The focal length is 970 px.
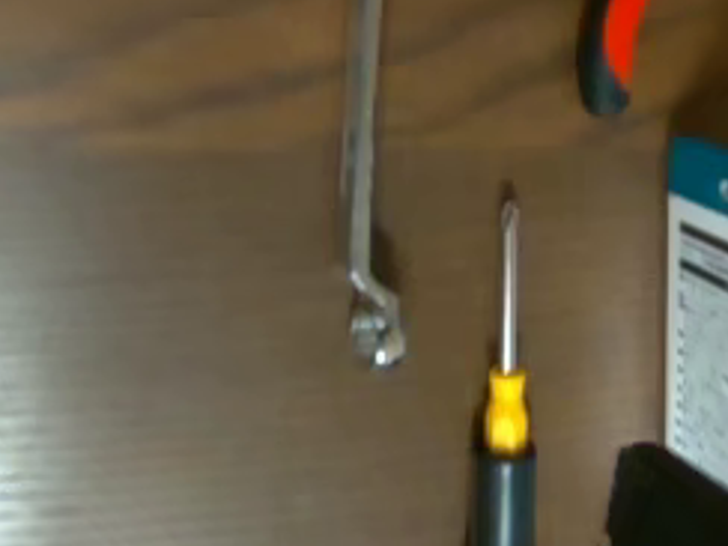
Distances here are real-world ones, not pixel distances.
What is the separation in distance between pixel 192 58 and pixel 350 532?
0.502 ft

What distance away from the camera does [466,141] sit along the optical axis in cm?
27.5

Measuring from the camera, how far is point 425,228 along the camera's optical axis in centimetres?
28.1

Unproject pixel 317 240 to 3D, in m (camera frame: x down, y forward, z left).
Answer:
(-0.010, 0.274, 0.013)

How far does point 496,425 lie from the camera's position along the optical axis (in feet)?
0.961

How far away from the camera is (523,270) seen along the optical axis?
0.292 metres

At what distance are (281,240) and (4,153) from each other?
79 mm

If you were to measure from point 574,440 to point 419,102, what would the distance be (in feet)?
0.392

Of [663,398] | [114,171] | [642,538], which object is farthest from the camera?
[663,398]

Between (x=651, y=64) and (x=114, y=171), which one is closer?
(x=114, y=171)

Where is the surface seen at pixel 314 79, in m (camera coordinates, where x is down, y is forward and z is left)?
(-0.053, 0.259, 0.014)

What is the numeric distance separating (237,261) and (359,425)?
6.4cm

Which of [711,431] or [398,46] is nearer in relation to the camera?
[398,46]

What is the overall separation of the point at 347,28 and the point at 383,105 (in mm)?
24

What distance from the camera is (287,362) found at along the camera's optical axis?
0.284 metres

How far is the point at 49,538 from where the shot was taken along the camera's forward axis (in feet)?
0.936

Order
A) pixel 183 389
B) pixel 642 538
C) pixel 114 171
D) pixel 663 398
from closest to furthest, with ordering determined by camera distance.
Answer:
pixel 642 538
pixel 114 171
pixel 183 389
pixel 663 398

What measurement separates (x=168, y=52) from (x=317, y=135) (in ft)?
0.153

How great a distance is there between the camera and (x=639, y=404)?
316mm

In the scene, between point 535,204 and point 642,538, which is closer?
point 642,538

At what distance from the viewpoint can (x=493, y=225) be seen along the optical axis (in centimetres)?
28.5

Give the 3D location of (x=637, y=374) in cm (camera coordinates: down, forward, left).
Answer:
(3.0, 31.2, -8.3)

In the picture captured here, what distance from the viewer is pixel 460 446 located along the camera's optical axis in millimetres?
307
